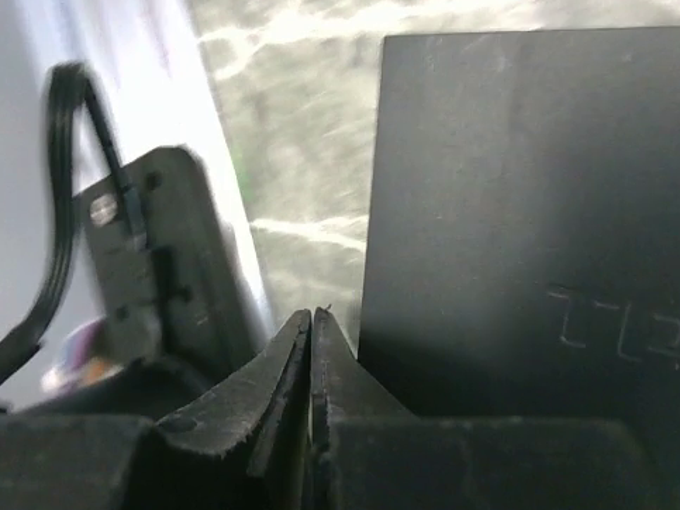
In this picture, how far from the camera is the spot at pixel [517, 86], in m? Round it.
0.12 m
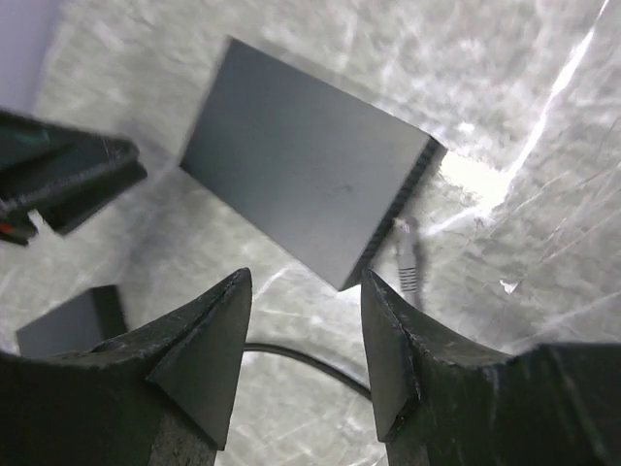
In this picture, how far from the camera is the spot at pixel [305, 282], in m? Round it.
0.26 m
